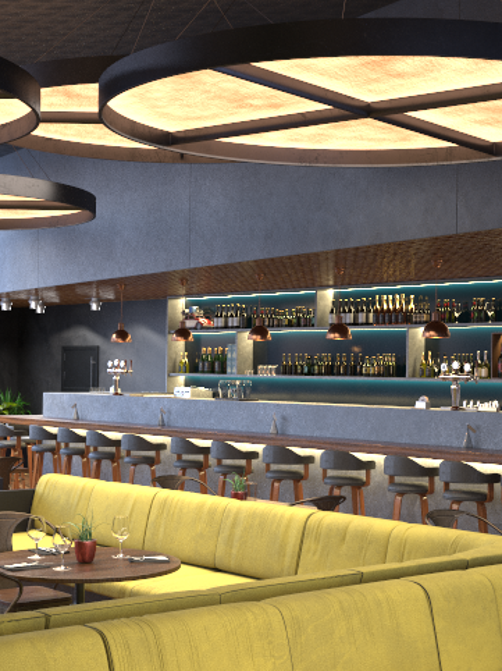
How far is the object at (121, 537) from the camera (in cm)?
632.0
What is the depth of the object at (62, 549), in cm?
591.7
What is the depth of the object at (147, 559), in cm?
620.5
